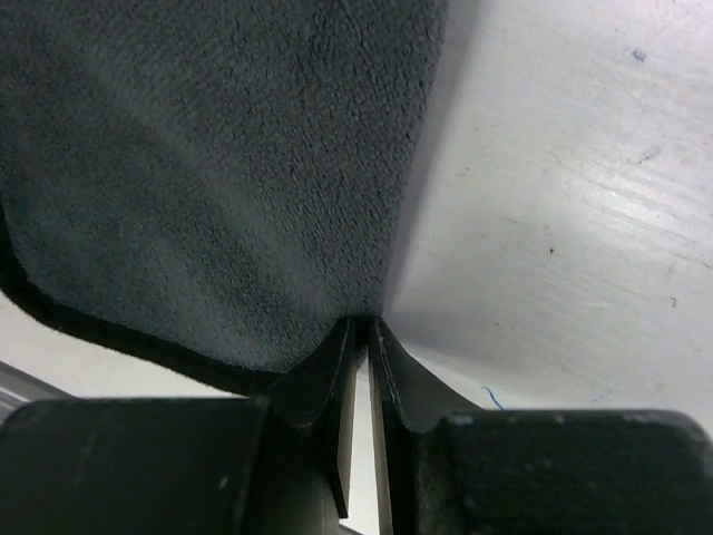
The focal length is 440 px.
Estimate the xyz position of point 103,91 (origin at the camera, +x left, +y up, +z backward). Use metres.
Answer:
(0.075, 0.052, -0.124)

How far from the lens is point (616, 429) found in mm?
33

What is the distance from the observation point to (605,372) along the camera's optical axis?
0.134 m

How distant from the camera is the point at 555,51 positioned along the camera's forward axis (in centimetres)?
9.3

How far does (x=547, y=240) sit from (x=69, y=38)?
14.0 cm

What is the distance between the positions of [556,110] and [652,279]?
5.2 centimetres

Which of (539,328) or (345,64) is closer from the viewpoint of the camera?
(345,64)

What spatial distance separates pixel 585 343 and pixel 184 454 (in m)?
0.127

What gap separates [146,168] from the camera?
13.4 centimetres

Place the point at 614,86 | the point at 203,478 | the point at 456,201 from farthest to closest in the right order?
the point at 456,201 → the point at 614,86 → the point at 203,478

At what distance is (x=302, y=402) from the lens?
0.077m

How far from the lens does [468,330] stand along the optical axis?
0.141 meters

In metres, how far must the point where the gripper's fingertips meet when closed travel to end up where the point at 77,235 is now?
0.106

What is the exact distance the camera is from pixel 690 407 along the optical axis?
132mm

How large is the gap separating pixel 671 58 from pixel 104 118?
0.477ft

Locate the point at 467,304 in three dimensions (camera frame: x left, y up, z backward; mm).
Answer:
(-31, -9, -136)

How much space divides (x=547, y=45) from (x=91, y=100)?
0.405ft

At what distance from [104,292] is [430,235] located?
0.124 metres

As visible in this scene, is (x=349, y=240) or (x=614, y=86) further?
(x=349, y=240)

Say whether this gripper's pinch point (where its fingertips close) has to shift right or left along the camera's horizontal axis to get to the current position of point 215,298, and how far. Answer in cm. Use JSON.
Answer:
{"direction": "left", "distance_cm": 5.1}

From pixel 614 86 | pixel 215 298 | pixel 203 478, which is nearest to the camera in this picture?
pixel 203 478

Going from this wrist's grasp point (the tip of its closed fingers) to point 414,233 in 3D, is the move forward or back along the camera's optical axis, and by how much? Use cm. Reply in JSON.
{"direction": "back", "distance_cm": 2.2}

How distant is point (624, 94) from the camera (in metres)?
0.094

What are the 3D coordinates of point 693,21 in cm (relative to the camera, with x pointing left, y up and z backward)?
(-6.4, 4.9, -8.4)

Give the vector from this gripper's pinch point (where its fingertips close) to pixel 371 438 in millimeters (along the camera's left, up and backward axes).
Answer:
(-4, -53, -39)

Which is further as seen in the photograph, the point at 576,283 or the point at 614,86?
the point at 576,283

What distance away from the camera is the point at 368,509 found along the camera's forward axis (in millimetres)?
223
